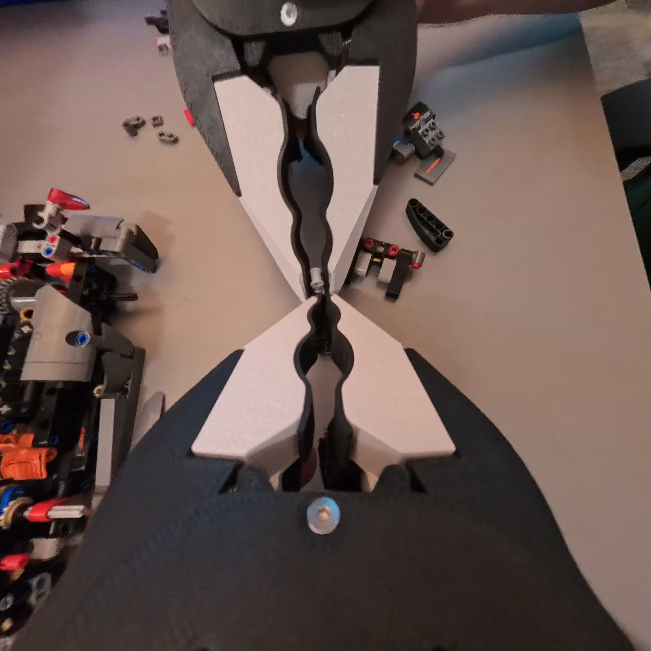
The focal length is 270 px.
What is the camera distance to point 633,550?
13.7 cm

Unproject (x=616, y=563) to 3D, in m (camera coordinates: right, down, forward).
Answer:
(0.145, 0.118, 0.136)

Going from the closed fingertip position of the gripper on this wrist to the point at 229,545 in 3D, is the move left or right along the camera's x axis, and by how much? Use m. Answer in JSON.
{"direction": "left", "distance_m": 0.016}

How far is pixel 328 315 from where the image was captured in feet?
0.411

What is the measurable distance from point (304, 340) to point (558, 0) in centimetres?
29.8

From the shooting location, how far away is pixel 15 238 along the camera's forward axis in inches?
6.55

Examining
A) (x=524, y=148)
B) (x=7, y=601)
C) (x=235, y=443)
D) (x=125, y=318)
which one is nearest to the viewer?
(x=235, y=443)

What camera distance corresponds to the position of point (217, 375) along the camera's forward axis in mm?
84

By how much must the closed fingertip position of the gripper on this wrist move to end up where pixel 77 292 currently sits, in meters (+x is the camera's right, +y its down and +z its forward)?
(-0.143, -0.004, 0.006)

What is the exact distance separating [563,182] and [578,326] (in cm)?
10.8

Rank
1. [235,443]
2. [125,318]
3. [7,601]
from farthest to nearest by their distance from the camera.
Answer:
[125,318] → [7,601] → [235,443]

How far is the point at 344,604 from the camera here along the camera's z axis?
1.56 inches

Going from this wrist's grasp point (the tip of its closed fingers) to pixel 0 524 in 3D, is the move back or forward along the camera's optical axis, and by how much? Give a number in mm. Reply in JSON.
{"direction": "back", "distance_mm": 28}

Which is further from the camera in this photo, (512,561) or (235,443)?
(235,443)

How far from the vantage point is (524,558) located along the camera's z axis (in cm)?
4.4

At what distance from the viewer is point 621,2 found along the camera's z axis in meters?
1.276

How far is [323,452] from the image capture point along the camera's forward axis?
15.4cm

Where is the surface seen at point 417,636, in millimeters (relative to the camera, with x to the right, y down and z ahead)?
(13, 42, 37)

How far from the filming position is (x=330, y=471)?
0.492 feet

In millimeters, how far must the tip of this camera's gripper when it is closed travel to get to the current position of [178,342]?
101

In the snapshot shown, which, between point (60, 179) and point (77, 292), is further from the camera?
point (60, 179)

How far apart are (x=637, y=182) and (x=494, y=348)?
27.6 cm

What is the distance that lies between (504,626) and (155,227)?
246mm

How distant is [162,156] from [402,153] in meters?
0.186

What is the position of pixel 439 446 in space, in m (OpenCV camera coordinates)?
(0.027, 0.029, 0.065)

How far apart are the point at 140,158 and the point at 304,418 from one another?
0.255m

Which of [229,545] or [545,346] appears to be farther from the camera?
[545,346]
